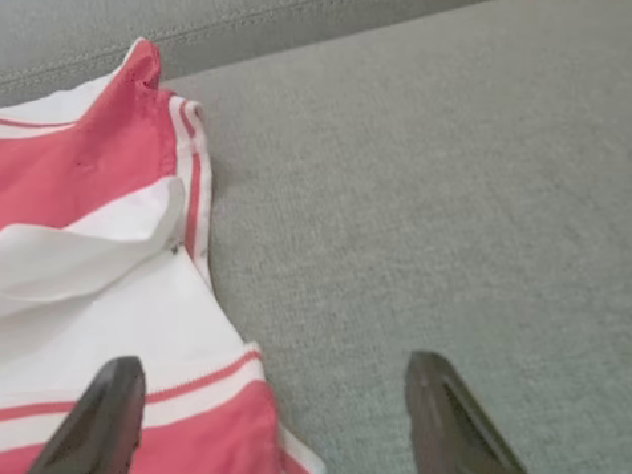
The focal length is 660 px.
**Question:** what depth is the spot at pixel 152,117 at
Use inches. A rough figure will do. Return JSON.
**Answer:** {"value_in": 10}

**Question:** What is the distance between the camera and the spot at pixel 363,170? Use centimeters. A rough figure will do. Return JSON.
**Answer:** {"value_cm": 24}

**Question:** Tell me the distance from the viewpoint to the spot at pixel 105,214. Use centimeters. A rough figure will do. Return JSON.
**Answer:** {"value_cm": 21}

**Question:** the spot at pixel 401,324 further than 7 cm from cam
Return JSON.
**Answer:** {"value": true}

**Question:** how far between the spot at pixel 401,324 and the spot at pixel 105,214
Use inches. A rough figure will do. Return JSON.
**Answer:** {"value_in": 4}

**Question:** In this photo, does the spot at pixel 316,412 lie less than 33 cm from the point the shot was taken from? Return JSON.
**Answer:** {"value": true}

